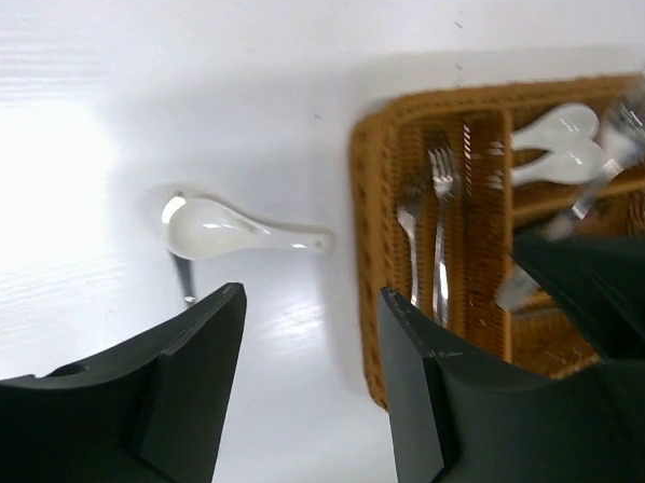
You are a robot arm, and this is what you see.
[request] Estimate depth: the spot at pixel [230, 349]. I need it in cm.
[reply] Depth: 13.4 centimetres.
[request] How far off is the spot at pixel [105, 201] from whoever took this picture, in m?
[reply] Roughly 0.278 metres from the viewpoint.
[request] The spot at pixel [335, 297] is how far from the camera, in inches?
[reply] Approximately 14.4 inches.
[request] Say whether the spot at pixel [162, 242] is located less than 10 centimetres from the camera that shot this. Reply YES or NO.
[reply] NO
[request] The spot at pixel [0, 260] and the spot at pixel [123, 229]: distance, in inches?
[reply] Roughly 2.9 inches in a straight line.
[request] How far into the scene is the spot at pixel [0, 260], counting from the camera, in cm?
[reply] 26.0 centimetres or so.
